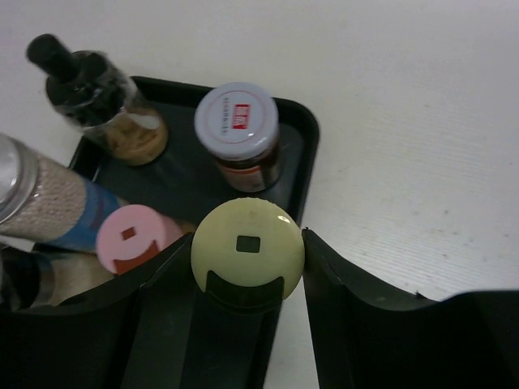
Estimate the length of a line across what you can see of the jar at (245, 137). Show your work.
Real size ≈ 5.9 cm
Edge pixels: (199, 139), (278, 136)
Size in the image = √((278 - 199)² + (139 - 136)²) = 79 px
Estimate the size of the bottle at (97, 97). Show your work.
Real size ≈ 14.0 cm
Edge pixels: (33, 40), (159, 154)
Size in the image = √((159 - 33)² + (154 - 40)²) = 170 px
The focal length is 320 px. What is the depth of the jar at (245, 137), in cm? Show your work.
Distance = focal length · real size / size in the image = 320 · 5.9 / 79 = 23.9 cm
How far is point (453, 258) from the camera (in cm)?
28.1
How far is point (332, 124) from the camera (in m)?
0.33
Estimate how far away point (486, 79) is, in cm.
32.9
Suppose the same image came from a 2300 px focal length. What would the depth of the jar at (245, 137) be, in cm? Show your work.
Distance = focal length · real size / size in the image = 2300 · 5.9 / 79 = 171.8 cm
